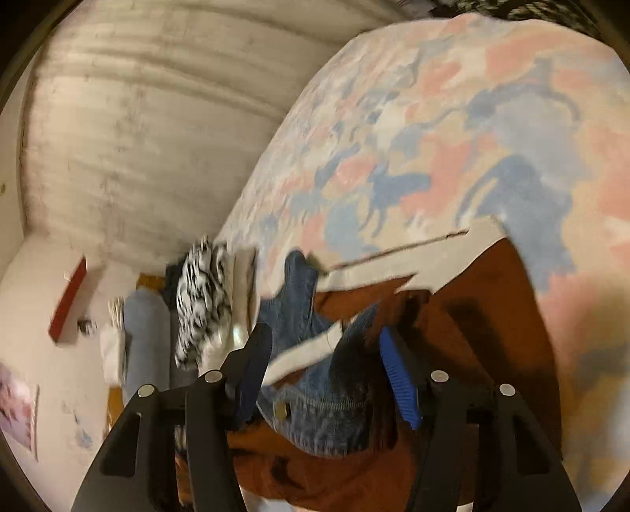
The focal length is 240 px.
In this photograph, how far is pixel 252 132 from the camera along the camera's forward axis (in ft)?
3.74

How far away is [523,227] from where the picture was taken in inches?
5.37

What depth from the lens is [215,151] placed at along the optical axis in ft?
3.82

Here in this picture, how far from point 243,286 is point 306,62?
1.15 metres

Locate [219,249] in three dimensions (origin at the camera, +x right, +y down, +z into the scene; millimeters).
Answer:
(-276, -53, 615)

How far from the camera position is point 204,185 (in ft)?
4.26

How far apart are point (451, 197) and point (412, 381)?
0.625 ft

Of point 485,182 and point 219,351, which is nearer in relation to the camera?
point 485,182

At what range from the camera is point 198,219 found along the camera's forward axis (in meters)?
1.45

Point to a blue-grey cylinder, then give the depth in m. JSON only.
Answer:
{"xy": [145, 338], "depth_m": 0.966}

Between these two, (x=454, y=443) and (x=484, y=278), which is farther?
(x=484, y=278)

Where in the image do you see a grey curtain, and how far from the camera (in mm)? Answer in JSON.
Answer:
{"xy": [138, 117], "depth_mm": 852}

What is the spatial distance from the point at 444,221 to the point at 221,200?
4.820 feet

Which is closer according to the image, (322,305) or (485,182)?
(485,182)

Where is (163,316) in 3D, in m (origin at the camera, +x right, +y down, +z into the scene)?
(-0.876, 0.260, 1.125)

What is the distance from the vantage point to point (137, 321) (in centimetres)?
98.5

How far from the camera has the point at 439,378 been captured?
72 mm

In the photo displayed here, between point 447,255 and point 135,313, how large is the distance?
4.537 feet

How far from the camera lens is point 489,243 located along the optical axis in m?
0.15
